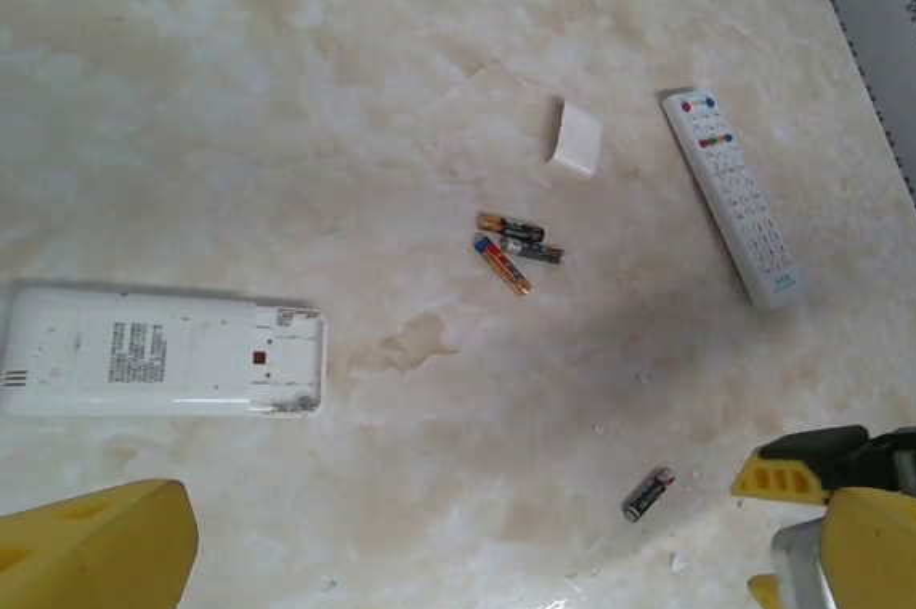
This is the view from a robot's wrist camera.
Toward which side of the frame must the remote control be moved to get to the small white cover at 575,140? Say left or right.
left
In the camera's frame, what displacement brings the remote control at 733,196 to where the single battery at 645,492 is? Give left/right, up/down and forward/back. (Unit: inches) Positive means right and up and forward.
-4, -8, -4
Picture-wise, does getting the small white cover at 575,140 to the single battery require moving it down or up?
down
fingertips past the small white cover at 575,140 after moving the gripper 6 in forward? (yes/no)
no
